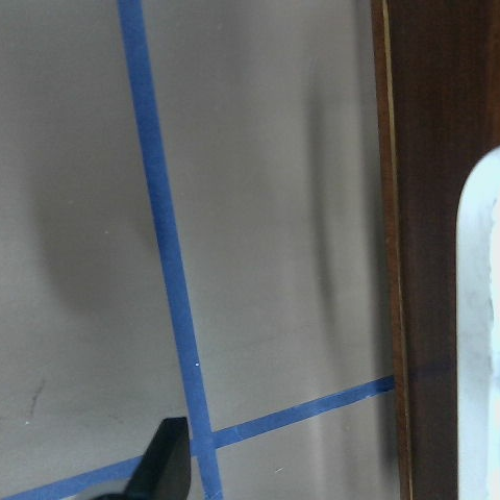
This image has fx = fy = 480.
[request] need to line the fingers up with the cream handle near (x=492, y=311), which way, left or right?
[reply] right
